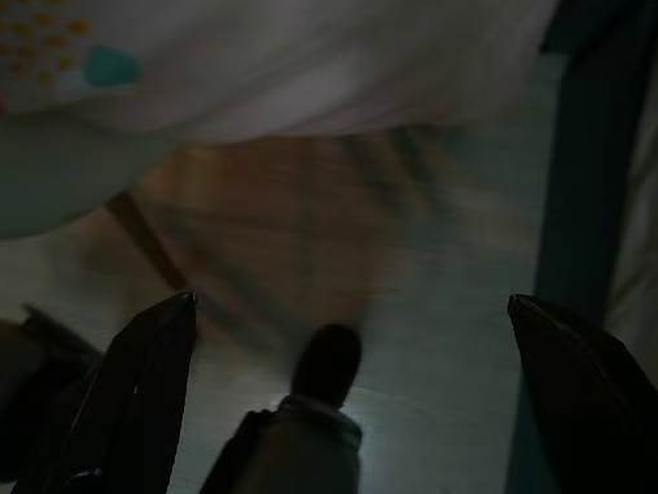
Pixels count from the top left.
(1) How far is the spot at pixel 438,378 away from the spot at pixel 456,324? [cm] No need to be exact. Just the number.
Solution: 7
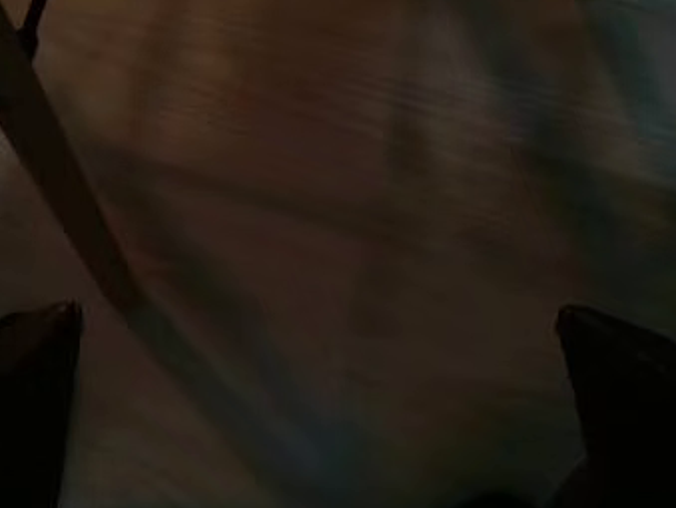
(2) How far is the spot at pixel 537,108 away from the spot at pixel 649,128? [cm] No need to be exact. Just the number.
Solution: 7
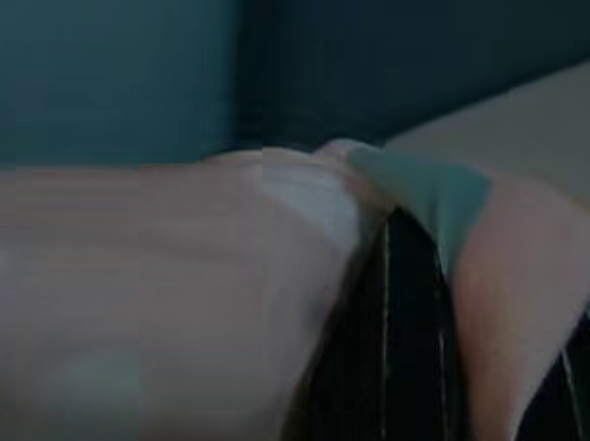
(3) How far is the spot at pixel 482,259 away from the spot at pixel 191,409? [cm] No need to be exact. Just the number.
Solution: 3
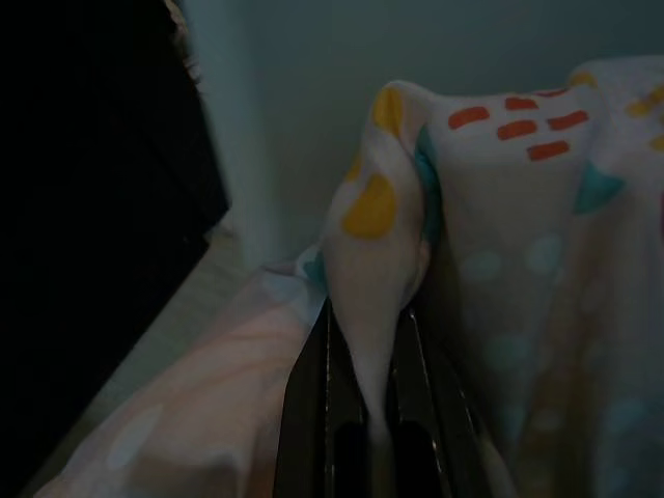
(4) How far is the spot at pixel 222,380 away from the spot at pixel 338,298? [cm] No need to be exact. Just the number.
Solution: 3
